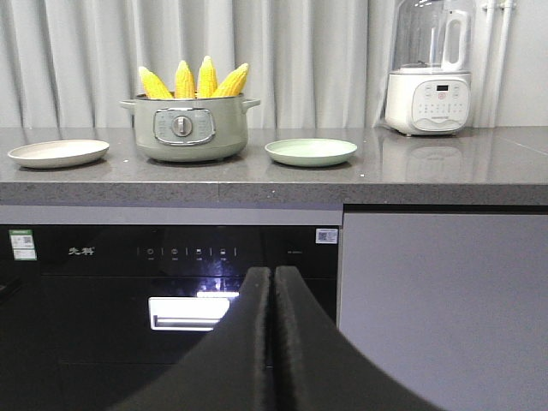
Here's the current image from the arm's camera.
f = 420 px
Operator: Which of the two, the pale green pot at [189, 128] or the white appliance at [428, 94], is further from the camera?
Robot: white appliance
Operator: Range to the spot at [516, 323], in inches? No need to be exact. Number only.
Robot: 33
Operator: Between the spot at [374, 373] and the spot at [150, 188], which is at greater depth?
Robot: spot at [150, 188]
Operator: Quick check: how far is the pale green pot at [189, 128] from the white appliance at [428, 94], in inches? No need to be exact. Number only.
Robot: 25
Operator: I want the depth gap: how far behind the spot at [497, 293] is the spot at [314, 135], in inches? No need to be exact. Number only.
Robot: 16
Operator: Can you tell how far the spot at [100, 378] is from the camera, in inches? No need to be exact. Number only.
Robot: 37
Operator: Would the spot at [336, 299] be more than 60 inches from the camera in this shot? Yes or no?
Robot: No
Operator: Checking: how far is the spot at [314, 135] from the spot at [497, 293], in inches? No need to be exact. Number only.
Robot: 24
